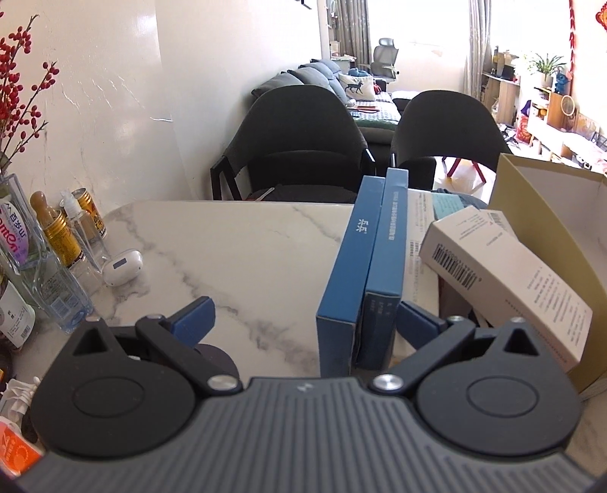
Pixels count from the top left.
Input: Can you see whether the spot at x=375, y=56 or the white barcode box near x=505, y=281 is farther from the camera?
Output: The spot at x=375, y=56
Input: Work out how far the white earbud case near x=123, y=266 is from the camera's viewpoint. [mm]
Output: 305 mm
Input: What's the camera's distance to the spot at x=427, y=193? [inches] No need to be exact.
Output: 10 in
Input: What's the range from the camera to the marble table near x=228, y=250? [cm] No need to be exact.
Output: 35 cm
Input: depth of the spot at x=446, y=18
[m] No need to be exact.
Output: 2.91 m
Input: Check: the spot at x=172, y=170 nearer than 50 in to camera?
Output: Yes
